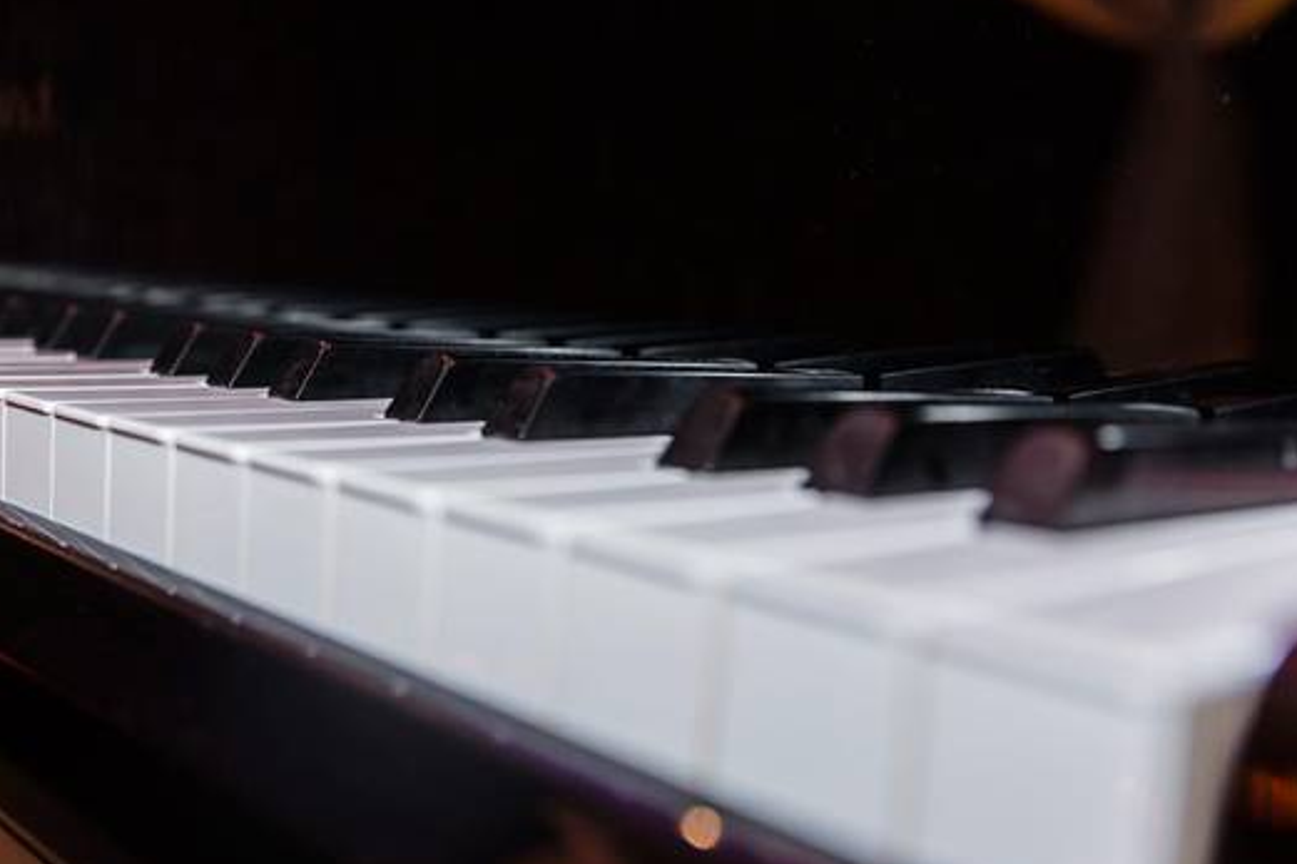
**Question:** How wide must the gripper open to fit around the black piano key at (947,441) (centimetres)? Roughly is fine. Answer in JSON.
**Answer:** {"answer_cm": 1}

